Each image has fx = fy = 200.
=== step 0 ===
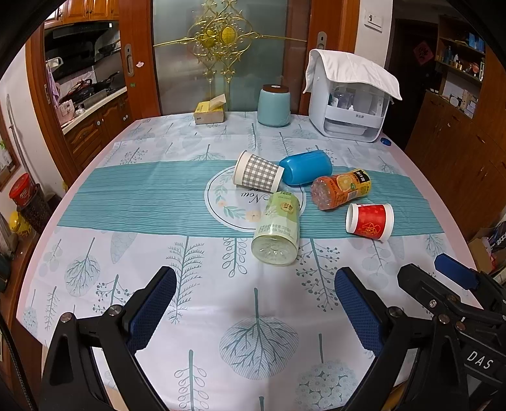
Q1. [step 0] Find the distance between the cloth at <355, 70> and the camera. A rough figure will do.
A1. 43 centimeters.

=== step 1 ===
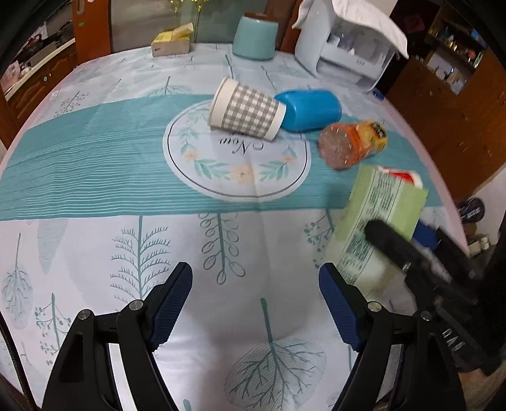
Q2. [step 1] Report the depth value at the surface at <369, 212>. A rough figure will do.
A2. 12 centimeters.

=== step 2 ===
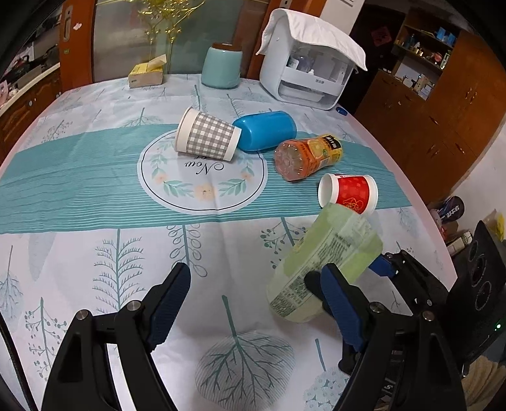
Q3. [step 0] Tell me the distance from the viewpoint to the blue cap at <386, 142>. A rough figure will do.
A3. 64 centimeters.

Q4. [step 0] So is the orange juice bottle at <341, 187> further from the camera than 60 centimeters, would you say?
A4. No.

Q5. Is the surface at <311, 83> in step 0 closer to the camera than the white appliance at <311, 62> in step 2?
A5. No.

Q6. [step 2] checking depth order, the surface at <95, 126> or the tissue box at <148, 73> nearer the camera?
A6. The surface at <95, 126>.

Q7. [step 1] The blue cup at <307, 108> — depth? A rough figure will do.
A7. 25 centimeters.

